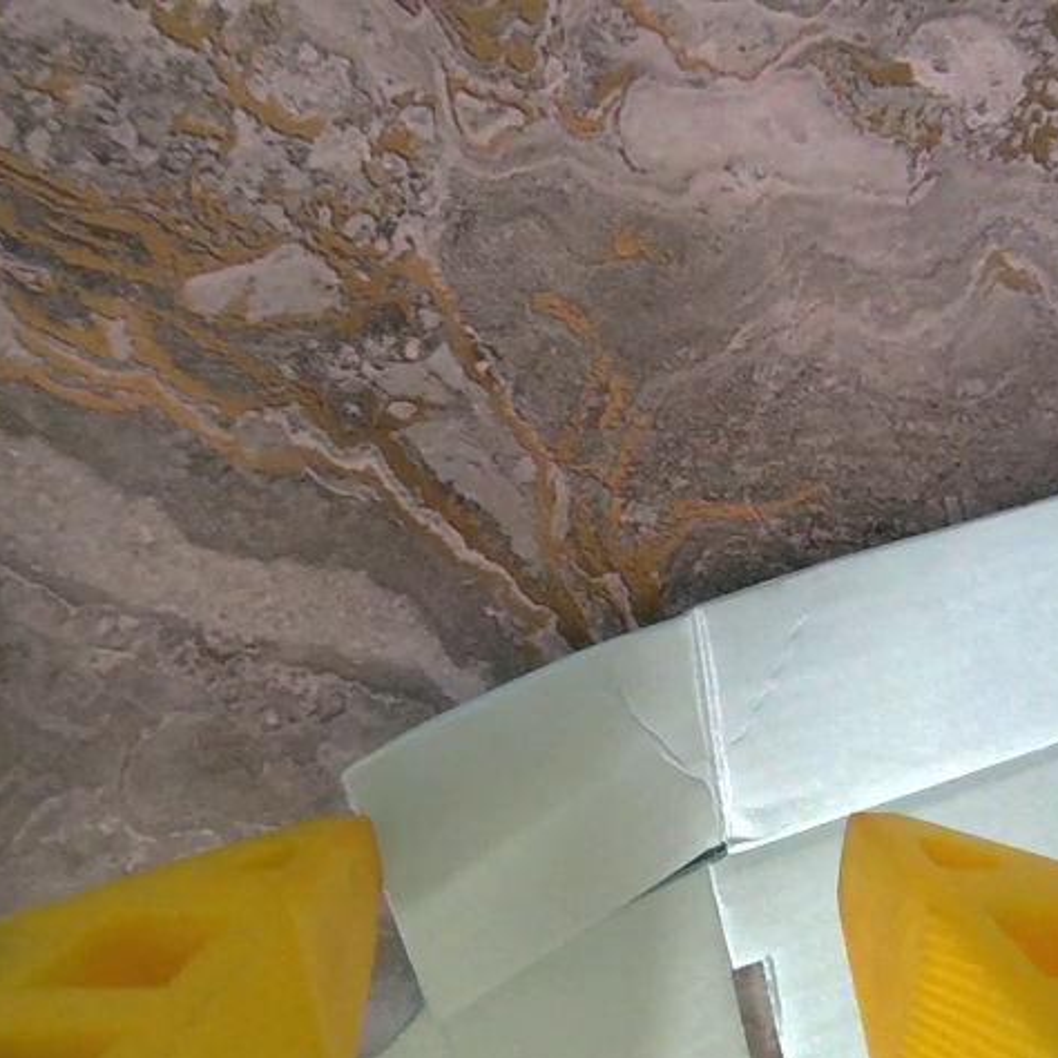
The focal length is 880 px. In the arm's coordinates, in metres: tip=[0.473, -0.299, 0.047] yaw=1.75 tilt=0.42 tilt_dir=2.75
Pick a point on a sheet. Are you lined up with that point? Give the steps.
Sheet: pixel (987, 648)
Spot straight below the gripper: (582, 816)
Offset right in the picture ≈ 0.058 m
Offset up in the picture ≈ 0.017 m
Picture right, in the arm's axes = (cos(yaw), sin(yaw)) = (cos(1.75), sin(1.75)) = (-0.178, 0.984)
Picture up, in the arm's axes = (-sin(yaw), cos(yaw)) = (-0.984, -0.178)
Move = offset right × picture right + offset up × picture up = 0.058 × (-0.178, 0.984) + 0.017 × (-0.984, -0.178) = (-0.027, 0.054) m
New position = tip + move = (0.473, -0.299) + (-0.027, 0.054) = (0.446, -0.245) m
Length of the move = √((-0.027)² + 0.054²) = 0.060 m
Lined up (within 0.02 m)? 0.060 ≥ 0.02, so no
